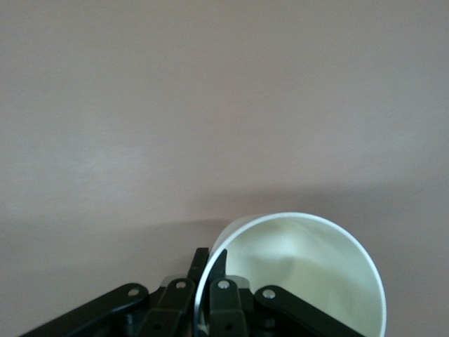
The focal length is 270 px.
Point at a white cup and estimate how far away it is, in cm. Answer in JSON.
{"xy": [299, 253], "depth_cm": 17.8}
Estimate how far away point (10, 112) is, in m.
0.221
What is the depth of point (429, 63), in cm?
25.0
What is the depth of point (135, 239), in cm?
22.3
